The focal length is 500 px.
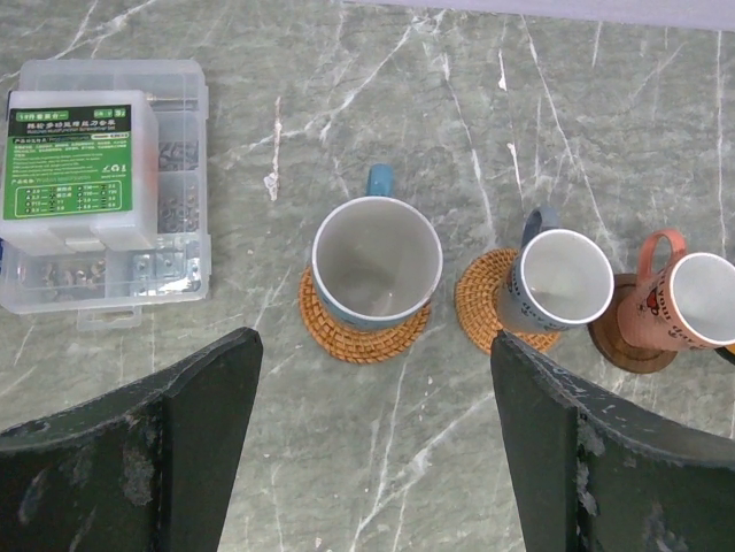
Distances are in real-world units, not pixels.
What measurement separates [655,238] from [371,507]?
1.015 ft

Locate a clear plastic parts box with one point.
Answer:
(179,207)

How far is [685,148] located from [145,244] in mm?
516

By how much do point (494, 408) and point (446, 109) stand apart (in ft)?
0.924

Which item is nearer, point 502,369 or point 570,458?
point 570,458

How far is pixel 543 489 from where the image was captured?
0.316ft

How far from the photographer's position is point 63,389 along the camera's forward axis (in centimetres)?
37.2

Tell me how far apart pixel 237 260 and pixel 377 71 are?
229 mm

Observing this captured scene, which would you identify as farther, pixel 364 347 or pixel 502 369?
pixel 364 347

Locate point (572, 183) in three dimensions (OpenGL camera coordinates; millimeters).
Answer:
(198, 89, -467)

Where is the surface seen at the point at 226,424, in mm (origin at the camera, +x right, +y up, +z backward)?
(-34, -36, -121)

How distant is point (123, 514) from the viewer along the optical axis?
0.076 m

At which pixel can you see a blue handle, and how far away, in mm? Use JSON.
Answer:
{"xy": [380, 181], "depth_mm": 343}

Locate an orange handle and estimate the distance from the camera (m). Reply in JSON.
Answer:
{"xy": [648, 255], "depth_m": 0.402}

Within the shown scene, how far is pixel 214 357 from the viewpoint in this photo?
0.380 ft

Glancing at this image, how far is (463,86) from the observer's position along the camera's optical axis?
0.487m

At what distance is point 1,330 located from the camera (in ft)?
1.246

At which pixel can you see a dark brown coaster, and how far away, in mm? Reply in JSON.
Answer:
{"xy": [623, 345], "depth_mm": 416}

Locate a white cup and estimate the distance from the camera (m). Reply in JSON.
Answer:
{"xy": [563, 278], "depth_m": 0.372}

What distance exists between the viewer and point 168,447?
0.299 feet

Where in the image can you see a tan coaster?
[361, 342]

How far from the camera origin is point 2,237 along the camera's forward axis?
320 millimetres

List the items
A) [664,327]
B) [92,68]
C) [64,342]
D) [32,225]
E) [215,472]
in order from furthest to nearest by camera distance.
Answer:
1. [92,68]
2. [64,342]
3. [664,327]
4. [32,225]
5. [215,472]
